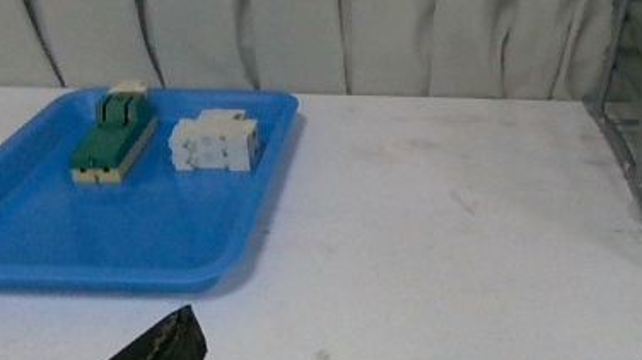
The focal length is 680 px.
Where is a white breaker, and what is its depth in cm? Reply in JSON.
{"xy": [214, 140], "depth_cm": 63.8}
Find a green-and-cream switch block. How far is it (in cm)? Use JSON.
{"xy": [110, 135], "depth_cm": 65.7}
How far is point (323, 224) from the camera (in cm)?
58.5
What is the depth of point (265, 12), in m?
0.736
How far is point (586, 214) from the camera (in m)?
0.603
